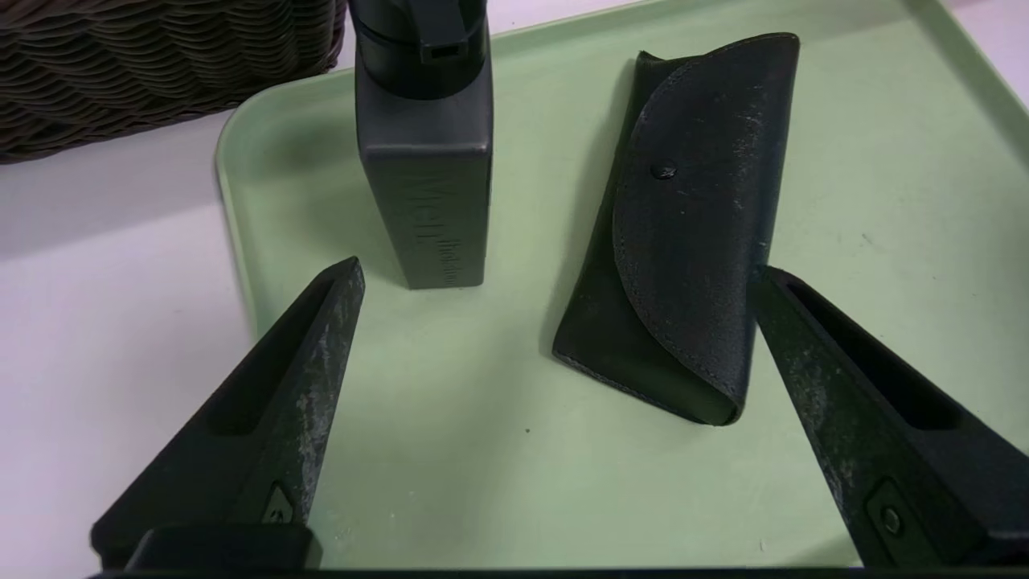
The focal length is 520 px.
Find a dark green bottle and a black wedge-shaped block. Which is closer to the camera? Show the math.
Dark green bottle: pixel (424, 161), depth: about 12.8 cm
Black wedge-shaped block: pixel (683, 240), depth: about 19.4 cm
Depths: 12.8 < 19.4
Answer: dark green bottle
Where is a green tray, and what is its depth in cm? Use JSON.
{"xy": [498, 483], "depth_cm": 19.7}
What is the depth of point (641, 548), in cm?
19.2
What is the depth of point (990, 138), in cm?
26.5
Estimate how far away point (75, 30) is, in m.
0.163
